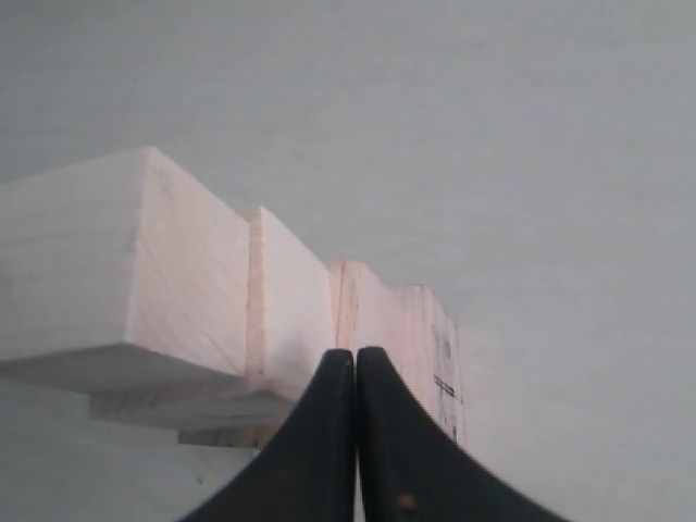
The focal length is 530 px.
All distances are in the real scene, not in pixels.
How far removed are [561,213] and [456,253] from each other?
2.45 inches

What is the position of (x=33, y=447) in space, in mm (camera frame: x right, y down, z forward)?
(-212, 141, 367)

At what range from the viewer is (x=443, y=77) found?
36.8 centimetres

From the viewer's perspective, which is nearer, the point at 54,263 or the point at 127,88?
the point at 54,263

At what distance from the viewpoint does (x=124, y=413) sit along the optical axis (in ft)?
0.42

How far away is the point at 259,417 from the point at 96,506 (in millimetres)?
251

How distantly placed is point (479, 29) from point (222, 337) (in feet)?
1.08

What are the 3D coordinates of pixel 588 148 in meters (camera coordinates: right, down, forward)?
(0.141, -0.053, 0.313)

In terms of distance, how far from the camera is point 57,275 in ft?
0.31

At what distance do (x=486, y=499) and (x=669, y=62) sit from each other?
0.33 metres

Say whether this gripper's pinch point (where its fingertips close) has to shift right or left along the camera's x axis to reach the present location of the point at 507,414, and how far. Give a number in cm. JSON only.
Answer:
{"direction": "right", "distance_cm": 8.0}

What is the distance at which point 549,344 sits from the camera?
0.916ft

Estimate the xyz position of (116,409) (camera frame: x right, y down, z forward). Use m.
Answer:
(-0.054, 0.040, 0.127)

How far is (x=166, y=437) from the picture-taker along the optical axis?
33.5 cm

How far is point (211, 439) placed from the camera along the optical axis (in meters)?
0.17

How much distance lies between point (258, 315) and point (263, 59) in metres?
0.36

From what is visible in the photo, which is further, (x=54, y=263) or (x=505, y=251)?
(x=505, y=251)

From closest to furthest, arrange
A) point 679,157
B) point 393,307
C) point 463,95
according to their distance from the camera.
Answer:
point 393,307
point 679,157
point 463,95

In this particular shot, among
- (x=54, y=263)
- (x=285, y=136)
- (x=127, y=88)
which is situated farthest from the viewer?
(x=127, y=88)

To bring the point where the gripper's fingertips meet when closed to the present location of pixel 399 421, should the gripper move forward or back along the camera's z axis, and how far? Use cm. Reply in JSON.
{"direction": "back", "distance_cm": 3.5}

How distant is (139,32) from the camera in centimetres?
50.8

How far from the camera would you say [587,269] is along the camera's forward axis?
0.29 m

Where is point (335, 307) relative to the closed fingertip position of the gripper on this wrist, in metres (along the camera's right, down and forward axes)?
(-0.005, -0.012, 0.052)

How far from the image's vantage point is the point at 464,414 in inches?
11.03

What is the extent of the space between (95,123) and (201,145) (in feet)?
0.41

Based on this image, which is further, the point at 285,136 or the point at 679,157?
the point at 285,136

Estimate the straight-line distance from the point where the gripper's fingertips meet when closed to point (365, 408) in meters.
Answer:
0.03
